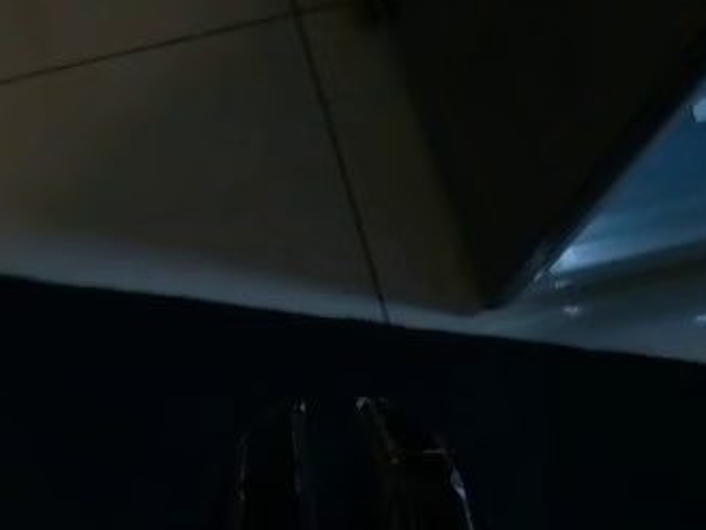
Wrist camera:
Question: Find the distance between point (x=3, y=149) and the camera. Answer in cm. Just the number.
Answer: 79.4

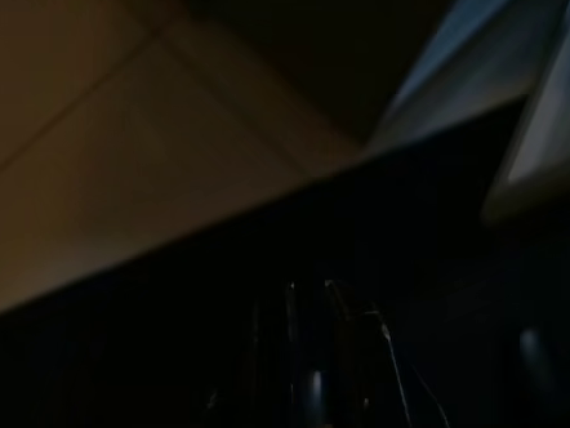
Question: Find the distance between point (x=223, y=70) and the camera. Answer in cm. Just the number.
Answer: 81.0

